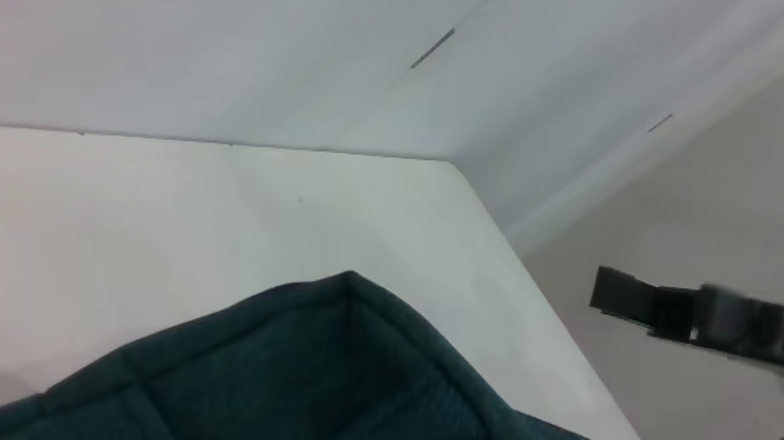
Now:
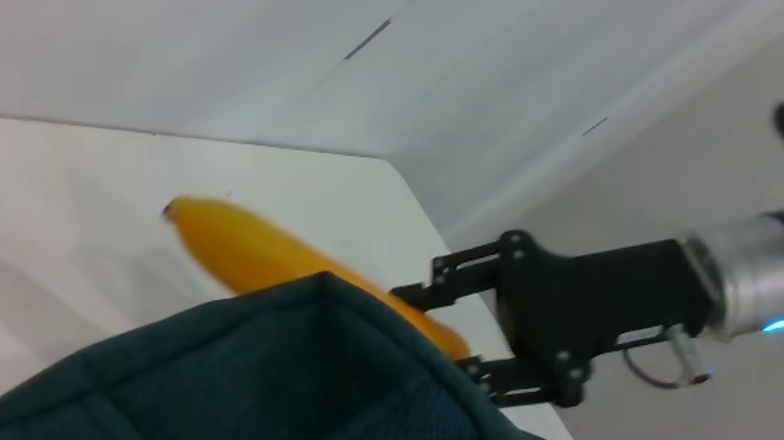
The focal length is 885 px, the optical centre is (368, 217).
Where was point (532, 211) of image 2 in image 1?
[597, 205]
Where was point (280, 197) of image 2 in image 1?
[348, 201]
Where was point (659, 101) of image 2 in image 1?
[726, 95]
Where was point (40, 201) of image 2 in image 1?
[128, 213]
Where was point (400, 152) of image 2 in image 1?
[463, 153]
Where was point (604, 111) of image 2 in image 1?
[669, 107]
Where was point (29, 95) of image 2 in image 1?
[117, 113]
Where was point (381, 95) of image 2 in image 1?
[444, 100]
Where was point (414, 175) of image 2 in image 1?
[477, 175]
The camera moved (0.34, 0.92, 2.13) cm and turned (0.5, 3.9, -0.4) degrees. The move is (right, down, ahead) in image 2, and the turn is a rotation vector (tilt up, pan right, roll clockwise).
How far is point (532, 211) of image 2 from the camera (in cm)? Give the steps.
Same point in image 1: (597, 205)
Lens distortion: small
Without the rotation = (597, 205) rotated by (-0.5, -3.9, 0.4) degrees = (534, 214)
Disparity in y = 214 - 211 = 3 px, too small to triangulate
Depth ~ 148.5 cm
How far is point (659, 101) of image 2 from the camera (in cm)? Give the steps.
Same point in image 1: (726, 95)
Lens distortion: small
Without the rotation = (726, 95) rotated by (-0.5, -3.9, 0.4) degrees = (658, 108)
Disparity in y = 108 - 101 = 7 px, too small to triangulate
Depth ~ 129.7 cm
